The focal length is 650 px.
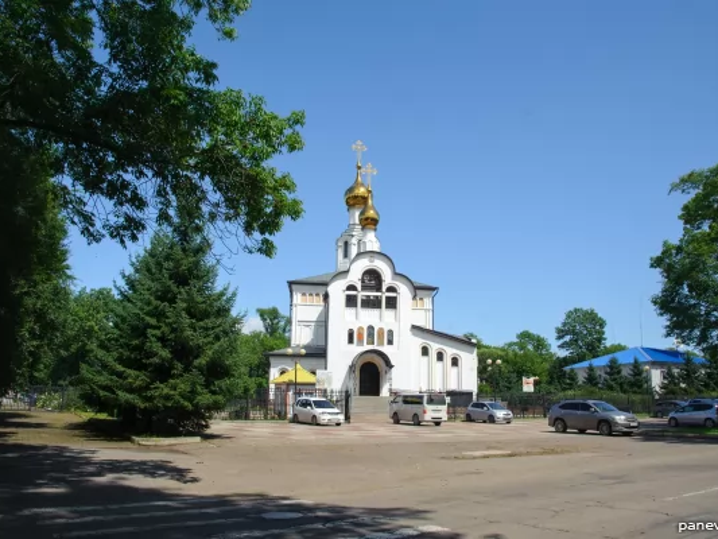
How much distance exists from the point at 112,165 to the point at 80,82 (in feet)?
4.82

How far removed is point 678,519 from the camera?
28.7 ft

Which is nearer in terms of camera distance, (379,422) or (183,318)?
(183,318)

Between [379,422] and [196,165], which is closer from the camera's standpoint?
[196,165]

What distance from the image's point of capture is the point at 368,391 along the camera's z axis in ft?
184

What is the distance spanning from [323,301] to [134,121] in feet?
170

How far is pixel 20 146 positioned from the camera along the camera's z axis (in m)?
11.7

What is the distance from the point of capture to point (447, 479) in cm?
1348

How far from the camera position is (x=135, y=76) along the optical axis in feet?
36.7

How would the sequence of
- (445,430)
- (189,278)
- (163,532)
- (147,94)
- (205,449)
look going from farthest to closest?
(445,430) > (189,278) > (205,449) > (147,94) > (163,532)

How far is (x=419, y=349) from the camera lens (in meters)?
57.5

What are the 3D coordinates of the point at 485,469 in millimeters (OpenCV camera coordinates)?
(2960, 4676, 15192)

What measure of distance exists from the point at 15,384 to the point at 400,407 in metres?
24.7

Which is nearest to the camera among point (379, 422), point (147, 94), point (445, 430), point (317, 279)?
point (147, 94)

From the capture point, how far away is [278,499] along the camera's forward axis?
10.8m

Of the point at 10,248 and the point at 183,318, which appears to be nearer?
the point at 10,248

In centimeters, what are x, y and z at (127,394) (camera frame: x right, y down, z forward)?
(-736, 396, 2076)

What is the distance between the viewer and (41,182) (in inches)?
506

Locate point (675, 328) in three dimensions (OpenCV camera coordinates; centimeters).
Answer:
(1610, 298, 3298)

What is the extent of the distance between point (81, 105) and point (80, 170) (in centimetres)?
156

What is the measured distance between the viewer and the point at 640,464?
1631cm

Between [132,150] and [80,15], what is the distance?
8.47 feet

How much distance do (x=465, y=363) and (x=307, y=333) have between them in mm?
16073
